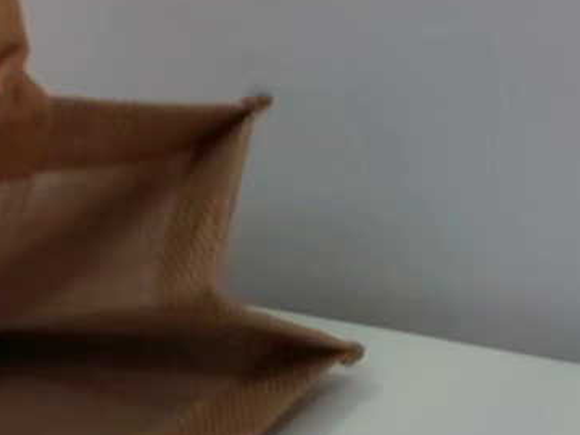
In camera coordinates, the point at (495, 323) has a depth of 16.5 in.
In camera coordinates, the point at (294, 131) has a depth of 17.6 in.
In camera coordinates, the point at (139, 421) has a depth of 14.8 in.
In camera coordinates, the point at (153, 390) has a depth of 15.5 in.
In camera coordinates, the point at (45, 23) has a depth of 20.7 in.
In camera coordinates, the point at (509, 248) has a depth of 15.8 in.
